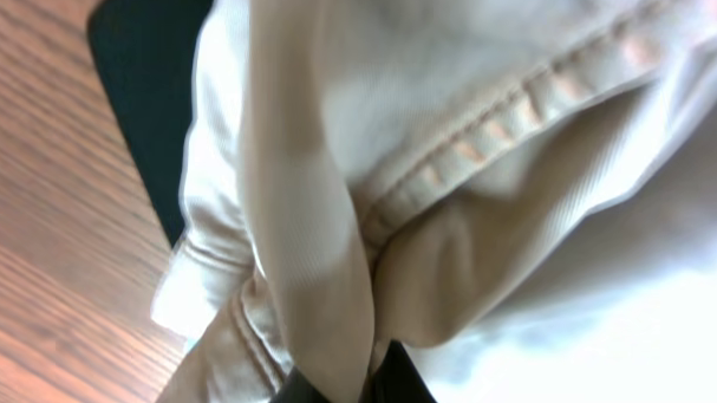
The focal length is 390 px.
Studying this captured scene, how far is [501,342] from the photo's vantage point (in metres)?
0.158

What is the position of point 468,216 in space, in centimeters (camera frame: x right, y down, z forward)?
(3.8, 0.5, 13.2)

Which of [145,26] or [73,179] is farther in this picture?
[73,179]

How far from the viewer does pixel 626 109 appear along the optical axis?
0.117m

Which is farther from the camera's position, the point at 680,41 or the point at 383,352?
the point at 680,41

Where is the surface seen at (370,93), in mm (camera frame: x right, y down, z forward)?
(4, -33, 116)

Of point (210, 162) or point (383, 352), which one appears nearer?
point (383, 352)

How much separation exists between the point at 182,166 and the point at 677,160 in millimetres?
173

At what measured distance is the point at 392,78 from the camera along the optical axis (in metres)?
0.116

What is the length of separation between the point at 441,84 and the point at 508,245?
5.8 centimetres

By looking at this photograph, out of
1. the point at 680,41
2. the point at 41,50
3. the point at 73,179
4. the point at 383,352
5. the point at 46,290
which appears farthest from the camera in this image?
the point at 46,290

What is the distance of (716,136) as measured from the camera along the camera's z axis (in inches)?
4.74

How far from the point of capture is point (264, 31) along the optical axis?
0.104 metres

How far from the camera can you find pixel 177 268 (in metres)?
0.160

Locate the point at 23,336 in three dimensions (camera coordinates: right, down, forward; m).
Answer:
(-0.171, 0.069, 0.194)

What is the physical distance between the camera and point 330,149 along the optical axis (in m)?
0.114

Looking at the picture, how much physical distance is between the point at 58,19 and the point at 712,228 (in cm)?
23.0

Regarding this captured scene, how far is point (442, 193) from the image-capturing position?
12.5 centimetres

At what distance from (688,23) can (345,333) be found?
12.7 cm

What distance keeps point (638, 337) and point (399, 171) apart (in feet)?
0.400

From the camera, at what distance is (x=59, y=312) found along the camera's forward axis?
18.4 centimetres

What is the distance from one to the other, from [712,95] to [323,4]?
12.1 centimetres

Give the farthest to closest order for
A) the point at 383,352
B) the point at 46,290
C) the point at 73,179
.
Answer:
the point at 46,290 → the point at 73,179 → the point at 383,352
